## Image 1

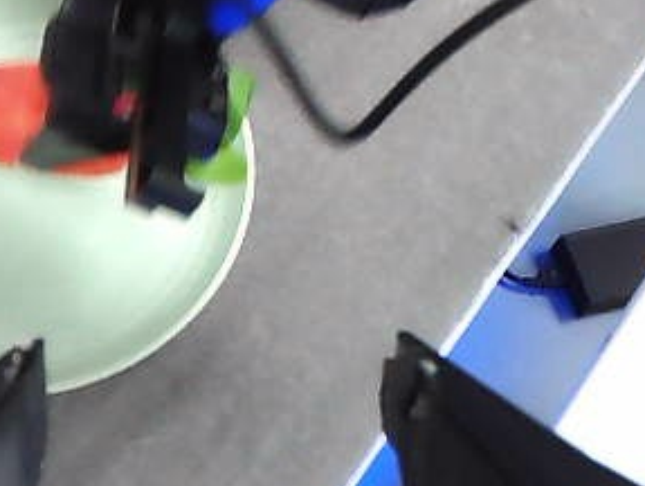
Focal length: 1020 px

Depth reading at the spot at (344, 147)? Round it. 0.48 m
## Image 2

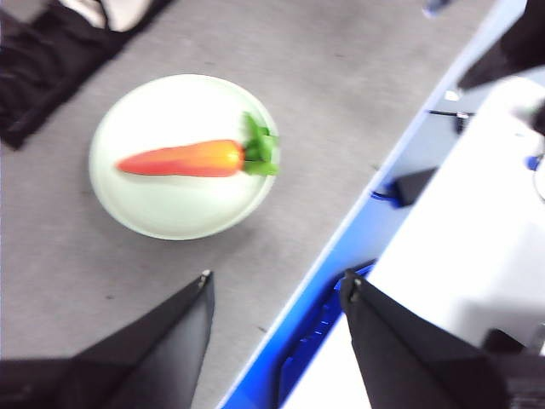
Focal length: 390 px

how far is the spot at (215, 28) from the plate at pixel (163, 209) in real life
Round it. 0.26 m
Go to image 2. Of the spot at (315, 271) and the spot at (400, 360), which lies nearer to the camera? The spot at (400, 360)
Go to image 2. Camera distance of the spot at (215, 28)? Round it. 0.51 m
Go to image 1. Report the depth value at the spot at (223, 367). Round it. 0.43 m
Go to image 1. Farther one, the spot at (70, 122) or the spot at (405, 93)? The spot at (405, 93)
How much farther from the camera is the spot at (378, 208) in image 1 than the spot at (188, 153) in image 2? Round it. 0.07 m
